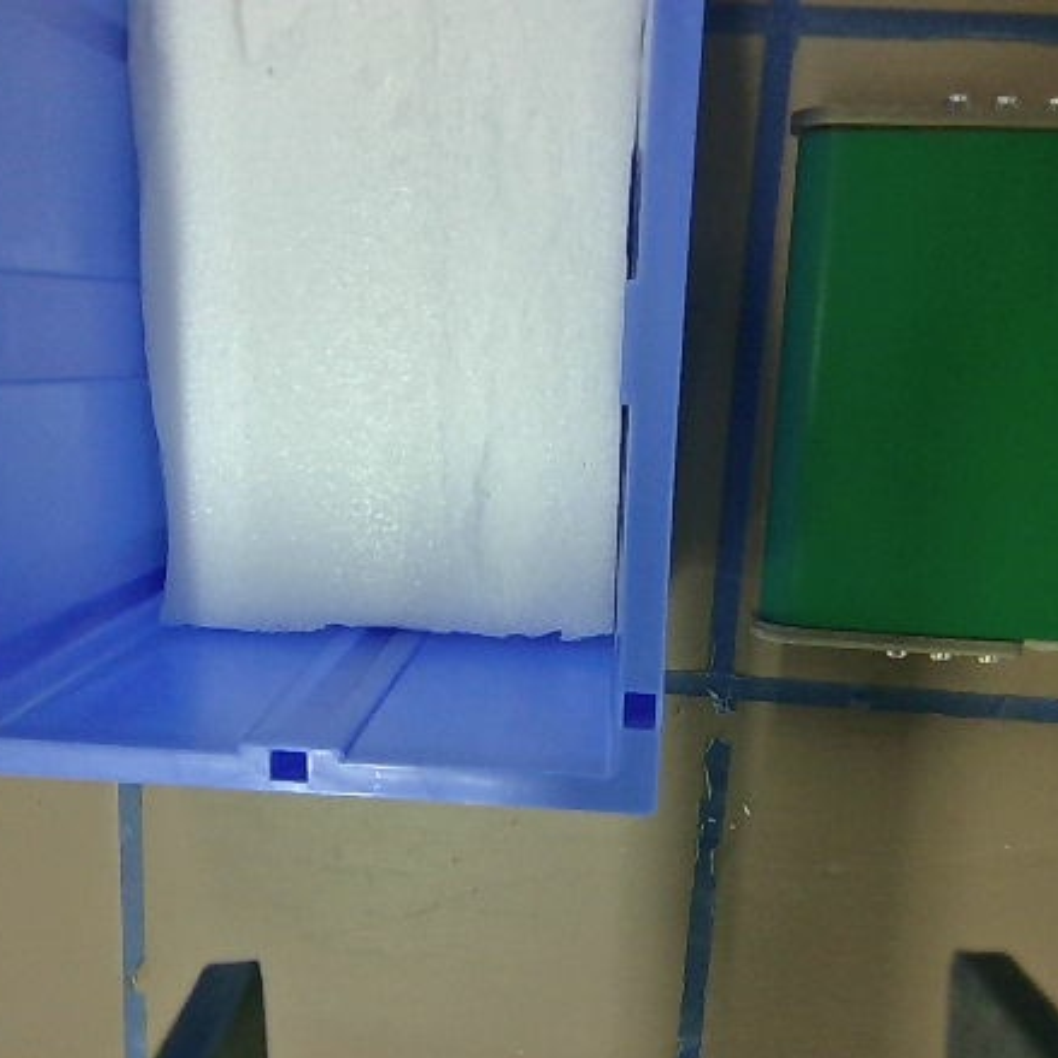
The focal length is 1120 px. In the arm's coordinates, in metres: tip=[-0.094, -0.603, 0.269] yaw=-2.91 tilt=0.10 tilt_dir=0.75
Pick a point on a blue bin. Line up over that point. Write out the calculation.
Blue bin: at (66, 680)
Spot straight below the gripper: (607, 708)
Error right in the image: about -0.172 m
Error up in the image: about -0.003 m
Image right, in the arm's axes = (cos(yaw), sin(yaw)) = (cos(-2.91), sin(-2.91)) = (-0.973, -0.230)
Image up, in the arm's axes = (-sin(yaw), cos(yaw)) = (0.230, -0.973)
Move = error right * image right + error up * image up = -0.172 * (-0.973, -0.230) + (-0.003) * (0.230, -0.973) = (0.167, 0.042) m
Target = tip + move = (-0.094, -0.603) + (0.167, 0.042) = (0.073, -0.561) m
Length of the move = sqrt(0.167^2 + 0.042^2) = 0.172 m
Lined up already (within 0.02 m)? 0.172 >= 0.02, so no
